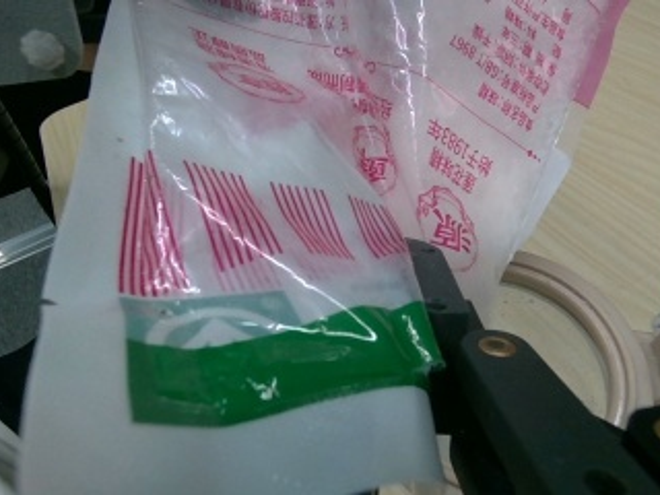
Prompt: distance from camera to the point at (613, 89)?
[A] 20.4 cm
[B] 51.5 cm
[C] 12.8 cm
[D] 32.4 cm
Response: D

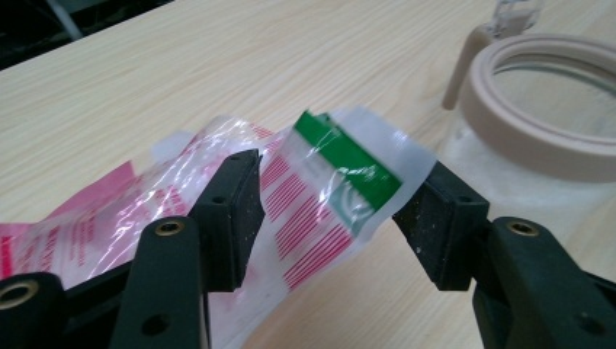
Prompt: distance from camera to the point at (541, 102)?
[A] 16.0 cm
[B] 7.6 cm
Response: A

